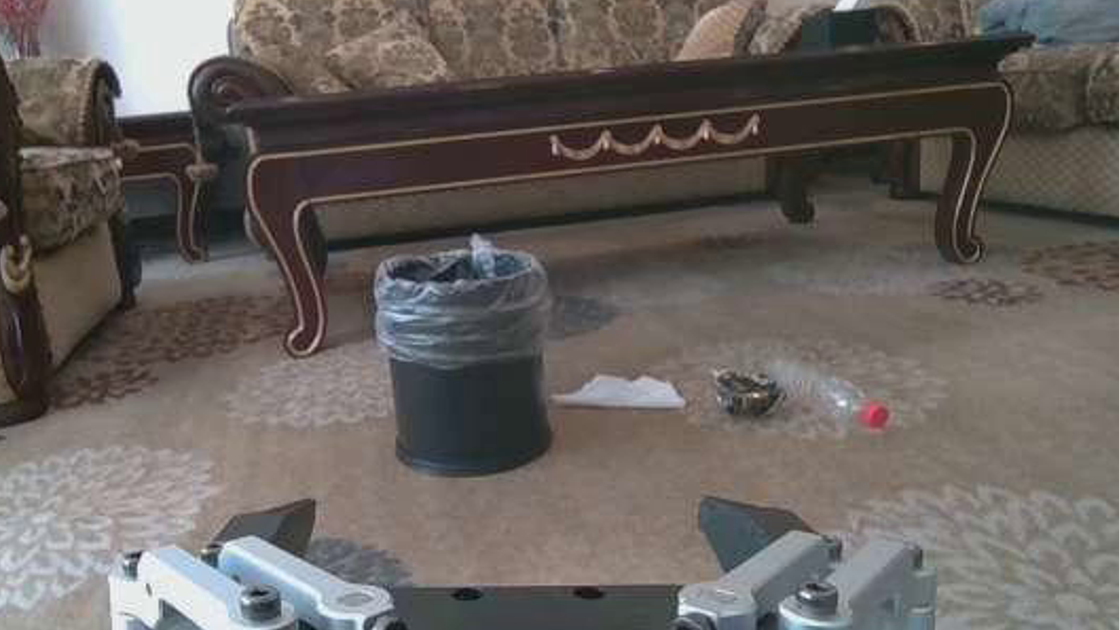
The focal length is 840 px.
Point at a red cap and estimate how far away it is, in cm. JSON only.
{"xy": [874, 415], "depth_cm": 108.8}
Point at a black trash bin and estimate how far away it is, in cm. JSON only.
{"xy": [464, 360], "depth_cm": 106.5}
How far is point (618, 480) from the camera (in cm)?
105.4
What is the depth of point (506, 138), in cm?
165.9
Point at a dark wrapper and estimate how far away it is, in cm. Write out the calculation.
Position in the image: (749, 392)
Edge pixels: (717, 390), (782, 399)
Size in the image = sqrt((782 - 717)^2 + (399 - 390)^2) = 66 px
True size ≈ 8.9 cm
Distance = focal length * true size / size in the image = 840 * 8.9 / 66 = 113.3 cm
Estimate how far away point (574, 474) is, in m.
1.078
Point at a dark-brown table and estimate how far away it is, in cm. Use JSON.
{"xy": [633, 127], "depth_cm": 169.9}
